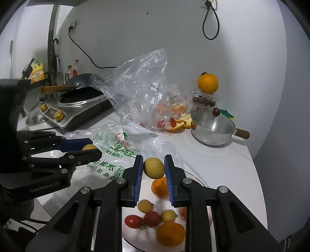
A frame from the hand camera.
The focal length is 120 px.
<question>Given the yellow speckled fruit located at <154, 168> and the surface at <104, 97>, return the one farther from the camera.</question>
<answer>the surface at <104, 97></answer>
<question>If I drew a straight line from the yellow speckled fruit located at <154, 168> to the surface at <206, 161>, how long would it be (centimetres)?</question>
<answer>24.7 cm</answer>
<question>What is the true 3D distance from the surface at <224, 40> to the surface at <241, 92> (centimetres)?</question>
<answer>29.0 cm</answer>
